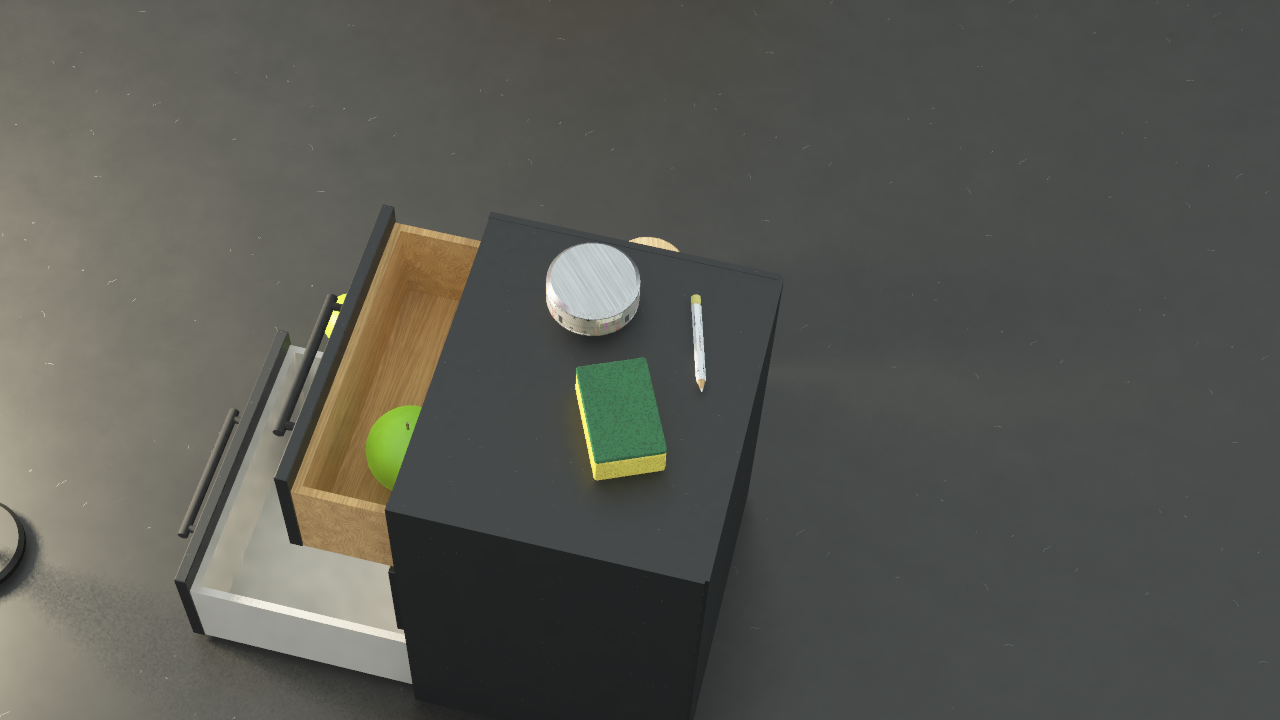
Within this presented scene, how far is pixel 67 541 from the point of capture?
2.083 metres

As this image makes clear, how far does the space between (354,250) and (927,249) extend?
683 mm

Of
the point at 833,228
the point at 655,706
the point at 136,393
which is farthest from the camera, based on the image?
the point at 833,228

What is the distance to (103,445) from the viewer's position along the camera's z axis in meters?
2.149

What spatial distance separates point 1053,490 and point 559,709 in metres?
0.619

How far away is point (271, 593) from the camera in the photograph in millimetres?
2048

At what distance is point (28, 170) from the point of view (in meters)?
2.351

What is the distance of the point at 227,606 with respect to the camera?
194.7cm

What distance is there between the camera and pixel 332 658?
1995 mm

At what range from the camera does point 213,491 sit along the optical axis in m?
1.973

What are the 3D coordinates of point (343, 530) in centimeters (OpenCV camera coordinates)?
(-26.5, 15.2, 173.8)

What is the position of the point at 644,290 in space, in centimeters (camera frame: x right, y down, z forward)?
(0.4, -6.4, 178.8)

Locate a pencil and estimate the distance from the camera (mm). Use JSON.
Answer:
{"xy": [698, 341], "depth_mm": 1750}

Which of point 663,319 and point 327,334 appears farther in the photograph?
point 327,334

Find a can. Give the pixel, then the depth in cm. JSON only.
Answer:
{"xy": [593, 289], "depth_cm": 174.4}

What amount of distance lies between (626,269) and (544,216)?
59.8 centimetres

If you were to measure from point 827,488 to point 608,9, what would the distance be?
0.746m

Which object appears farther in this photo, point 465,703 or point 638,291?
point 465,703

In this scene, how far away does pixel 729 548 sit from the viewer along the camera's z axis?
6.369 ft
